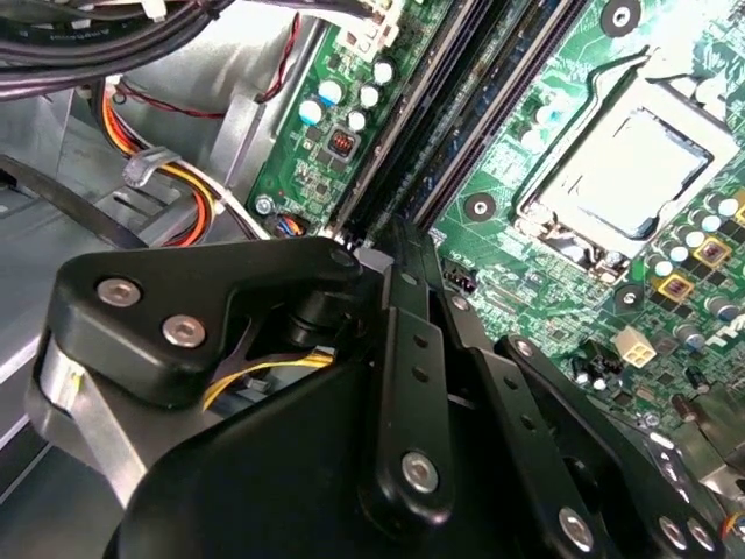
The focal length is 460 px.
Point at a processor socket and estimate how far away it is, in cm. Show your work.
Location: (637, 154)
Endpoints: (568, 129), (685, 205)
Size in the image = √((685 - 568)² + (205 - 129)²) = 140 px
True size ≈ 5.1 cm
Depth = focal length · true size / size in the image = 460 · 5.1 / 140 = 16.8 cm
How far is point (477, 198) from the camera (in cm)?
17.7
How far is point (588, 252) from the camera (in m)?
0.179
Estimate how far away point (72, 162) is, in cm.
16.2
